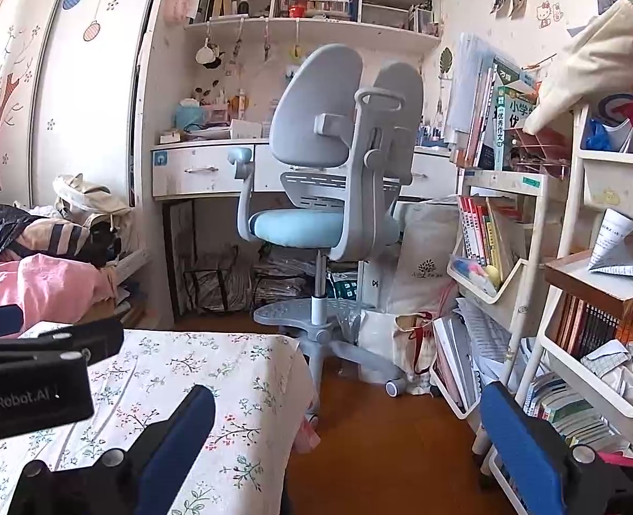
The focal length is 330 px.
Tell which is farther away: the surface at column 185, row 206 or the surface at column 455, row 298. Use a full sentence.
Ranking the surface at column 185, row 206 and the surface at column 455, row 298 by depth, the farther comes out as the surface at column 185, row 206.
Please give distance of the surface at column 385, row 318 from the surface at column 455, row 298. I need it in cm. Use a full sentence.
The actual distance between the surface at column 385, row 318 and the surface at column 455, row 298 is close to 20.9cm.
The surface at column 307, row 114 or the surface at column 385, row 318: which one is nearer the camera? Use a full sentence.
From the camera's viewpoint, the closer of the surface at column 307, row 114 and the surface at column 385, row 318 is the surface at column 307, row 114.
